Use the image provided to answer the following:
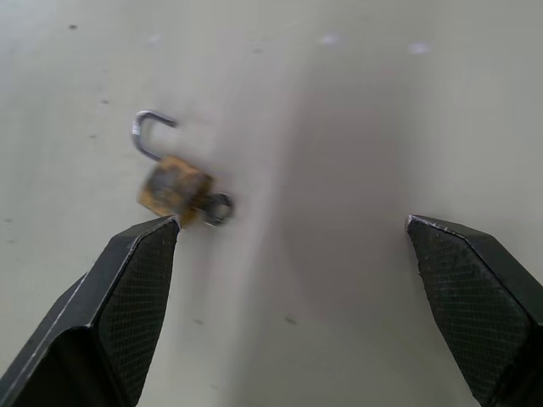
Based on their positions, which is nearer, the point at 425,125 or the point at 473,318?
the point at 473,318

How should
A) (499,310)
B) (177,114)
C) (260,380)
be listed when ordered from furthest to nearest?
1. (177,114)
2. (260,380)
3. (499,310)

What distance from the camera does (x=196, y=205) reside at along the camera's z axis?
0.125m

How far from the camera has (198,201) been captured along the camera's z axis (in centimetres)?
12.5

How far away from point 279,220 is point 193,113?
0.060m

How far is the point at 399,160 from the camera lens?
0.355 ft

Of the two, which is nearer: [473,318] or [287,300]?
[473,318]

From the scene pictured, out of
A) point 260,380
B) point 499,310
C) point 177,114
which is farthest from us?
point 177,114

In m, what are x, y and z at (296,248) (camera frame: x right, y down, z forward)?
(0.010, 0.015, 0.112)

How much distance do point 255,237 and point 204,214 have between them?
0.023 metres

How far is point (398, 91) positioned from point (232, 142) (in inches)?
2.44

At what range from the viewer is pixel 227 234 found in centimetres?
12.0

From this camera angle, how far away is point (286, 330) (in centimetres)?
10.6

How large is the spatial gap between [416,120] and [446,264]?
2.02 inches

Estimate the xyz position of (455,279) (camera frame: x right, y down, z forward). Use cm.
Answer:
(4.3, 1.8, 7.6)

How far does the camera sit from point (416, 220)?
94 mm

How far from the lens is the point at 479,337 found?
6.8 centimetres

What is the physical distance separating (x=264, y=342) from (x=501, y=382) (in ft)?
0.211

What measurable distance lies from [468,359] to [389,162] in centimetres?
6.0

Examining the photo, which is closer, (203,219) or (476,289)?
(476,289)

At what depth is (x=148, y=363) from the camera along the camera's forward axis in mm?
73

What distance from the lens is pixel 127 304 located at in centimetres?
6.6

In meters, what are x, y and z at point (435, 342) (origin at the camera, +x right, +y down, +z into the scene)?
(0.045, 0.037, 0.088)
